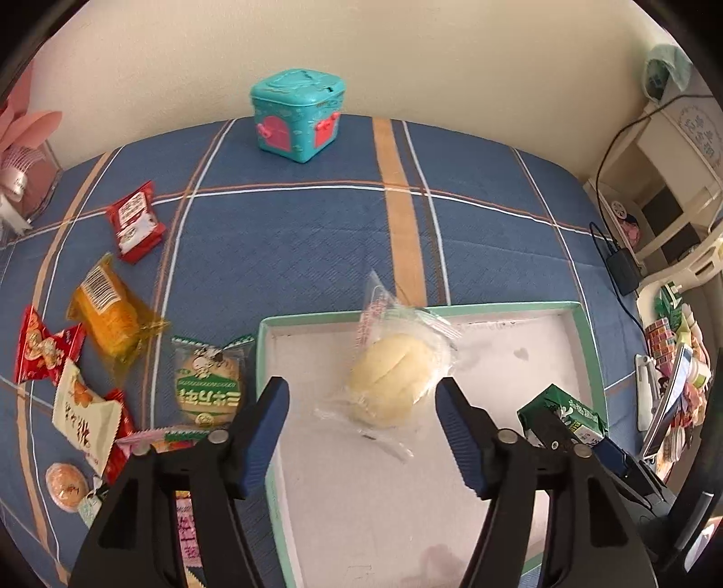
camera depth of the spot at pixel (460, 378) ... 7.9 inches
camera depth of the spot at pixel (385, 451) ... 6.8 inches
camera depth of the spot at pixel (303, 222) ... 9.1 inches
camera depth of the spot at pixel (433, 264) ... 9.2 inches
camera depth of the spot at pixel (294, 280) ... 8.2 inches
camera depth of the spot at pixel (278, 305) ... 7.9 inches
